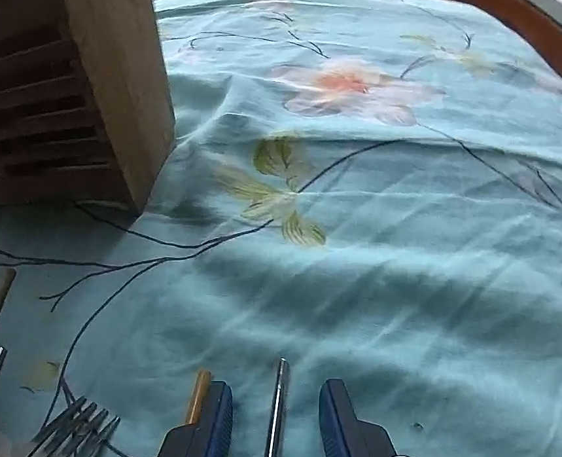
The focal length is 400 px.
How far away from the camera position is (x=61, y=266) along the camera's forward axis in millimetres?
149

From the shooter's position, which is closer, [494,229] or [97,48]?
[97,48]

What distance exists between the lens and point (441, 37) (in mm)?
296

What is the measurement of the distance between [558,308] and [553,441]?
52 mm

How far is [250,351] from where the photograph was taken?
12.2 cm

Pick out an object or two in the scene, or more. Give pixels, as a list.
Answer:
- yellow chopstick (196, 403)

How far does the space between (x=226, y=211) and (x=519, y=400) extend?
0.129 metres

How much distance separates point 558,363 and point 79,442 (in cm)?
16.3

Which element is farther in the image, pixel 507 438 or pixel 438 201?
pixel 438 201

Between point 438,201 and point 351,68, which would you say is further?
point 351,68

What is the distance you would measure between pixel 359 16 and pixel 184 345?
0.323 metres

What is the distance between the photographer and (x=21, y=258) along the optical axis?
0.503ft

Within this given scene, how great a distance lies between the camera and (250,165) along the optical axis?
17.9cm

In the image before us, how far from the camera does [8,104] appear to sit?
127 mm

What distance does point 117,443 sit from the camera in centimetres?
10.2

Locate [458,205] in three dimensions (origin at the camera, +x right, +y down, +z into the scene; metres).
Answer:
(0.076, -0.011, 0.161)

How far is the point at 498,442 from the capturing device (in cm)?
9.5

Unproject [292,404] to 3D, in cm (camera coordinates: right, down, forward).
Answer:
(0.4, 5.1, 11.0)
